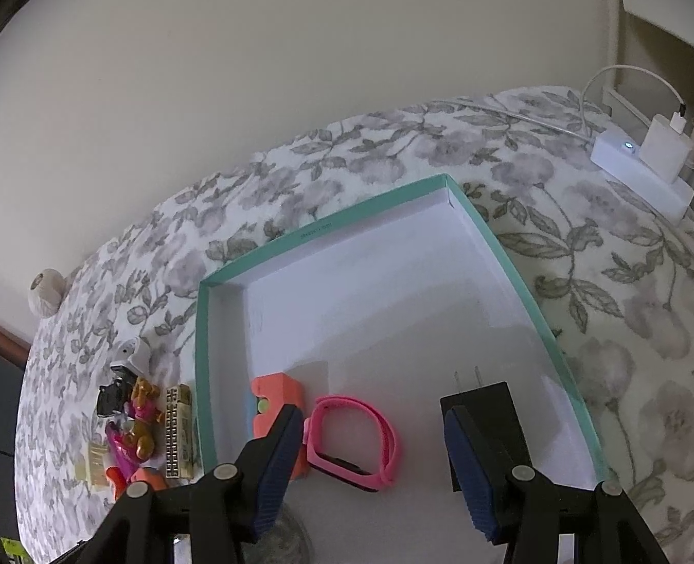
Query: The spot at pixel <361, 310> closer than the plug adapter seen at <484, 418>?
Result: nope
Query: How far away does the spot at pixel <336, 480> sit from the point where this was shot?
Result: approx. 6.6 inches
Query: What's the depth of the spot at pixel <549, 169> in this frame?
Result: approx. 9.8 inches
